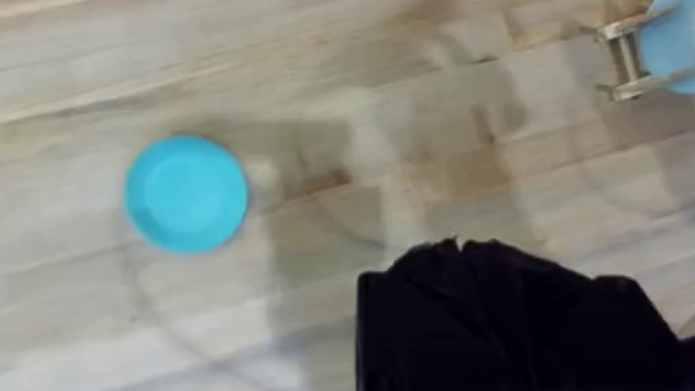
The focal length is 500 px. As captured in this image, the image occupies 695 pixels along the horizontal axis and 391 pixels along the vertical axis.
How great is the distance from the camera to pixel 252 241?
1.668 feet

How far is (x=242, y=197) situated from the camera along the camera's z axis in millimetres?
497

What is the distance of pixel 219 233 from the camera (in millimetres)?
495

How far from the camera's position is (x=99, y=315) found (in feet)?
1.593

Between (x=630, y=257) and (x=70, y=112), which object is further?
(x=630, y=257)

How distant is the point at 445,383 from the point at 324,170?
40.3 cm

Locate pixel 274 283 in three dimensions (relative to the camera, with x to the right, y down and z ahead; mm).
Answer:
(-76, 92, 514)

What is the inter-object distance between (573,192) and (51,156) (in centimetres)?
54.8

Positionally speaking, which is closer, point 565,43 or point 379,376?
point 379,376

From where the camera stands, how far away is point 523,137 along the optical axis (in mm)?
556

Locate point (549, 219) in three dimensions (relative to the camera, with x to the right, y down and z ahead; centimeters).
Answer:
(22.8, 2.7, 56.4)

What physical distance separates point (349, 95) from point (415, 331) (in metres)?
0.406

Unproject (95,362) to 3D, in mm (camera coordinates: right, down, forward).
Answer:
(-250, 166, 486)

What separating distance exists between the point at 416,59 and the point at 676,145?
330 millimetres

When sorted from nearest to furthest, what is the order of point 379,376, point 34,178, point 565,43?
point 379,376, point 34,178, point 565,43

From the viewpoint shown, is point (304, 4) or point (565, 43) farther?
point (565, 43)

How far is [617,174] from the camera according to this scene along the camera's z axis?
1.894 feet

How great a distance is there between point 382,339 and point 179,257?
39.9cm

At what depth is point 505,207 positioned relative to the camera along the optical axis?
1.820ft

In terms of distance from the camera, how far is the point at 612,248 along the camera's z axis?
57.8 cm

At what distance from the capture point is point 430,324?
0.143 metres

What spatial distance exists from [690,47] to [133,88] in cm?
56.1

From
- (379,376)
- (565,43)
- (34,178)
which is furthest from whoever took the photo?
(565,43)
